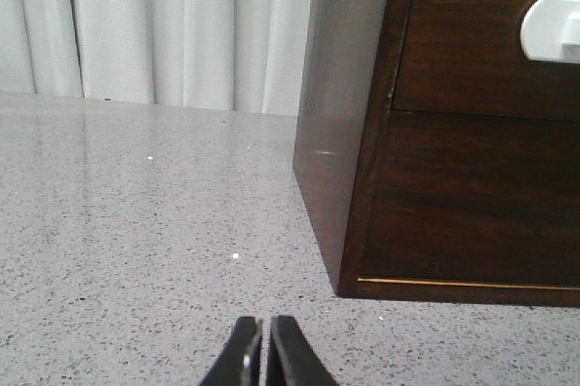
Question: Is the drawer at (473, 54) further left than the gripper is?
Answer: nope

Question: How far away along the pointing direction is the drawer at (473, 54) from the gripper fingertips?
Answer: Estimated 0.153 m.

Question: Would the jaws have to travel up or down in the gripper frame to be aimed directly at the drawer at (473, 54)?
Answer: The gripper should go up.

